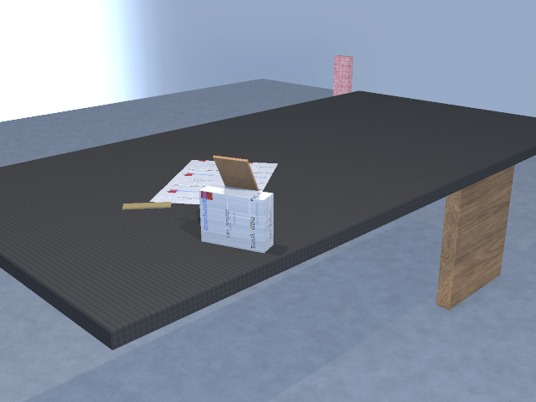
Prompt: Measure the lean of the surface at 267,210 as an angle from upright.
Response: 0 deg

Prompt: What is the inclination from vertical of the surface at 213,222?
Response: 0 deg

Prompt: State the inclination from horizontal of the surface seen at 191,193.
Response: 0 deg

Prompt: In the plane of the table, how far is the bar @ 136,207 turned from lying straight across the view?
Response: 6 deg

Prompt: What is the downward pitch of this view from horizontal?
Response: 20 deg

